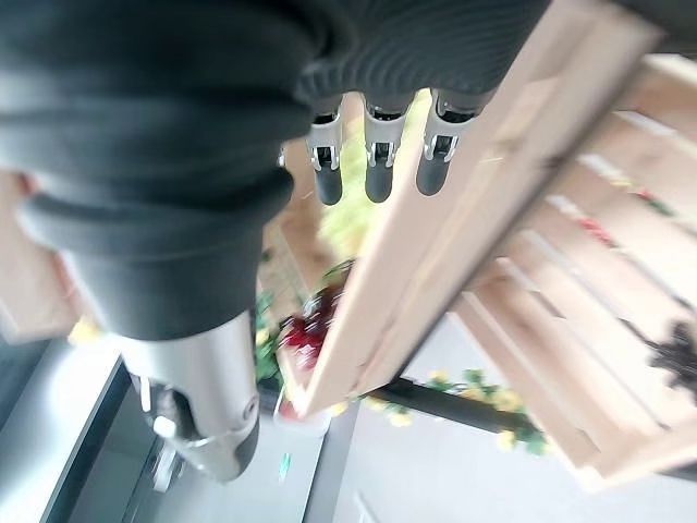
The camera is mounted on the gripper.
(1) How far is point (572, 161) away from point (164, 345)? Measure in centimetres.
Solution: 28.1 cm.
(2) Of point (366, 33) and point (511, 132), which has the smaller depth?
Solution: Point (366, 33).
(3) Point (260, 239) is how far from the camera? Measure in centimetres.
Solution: 6.7 cm.
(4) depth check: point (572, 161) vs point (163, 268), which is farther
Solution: Point (572, 161).
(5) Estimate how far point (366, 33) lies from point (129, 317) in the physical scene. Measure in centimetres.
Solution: 6.7 cm.
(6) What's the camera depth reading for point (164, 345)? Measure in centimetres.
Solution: 6.8 cm.
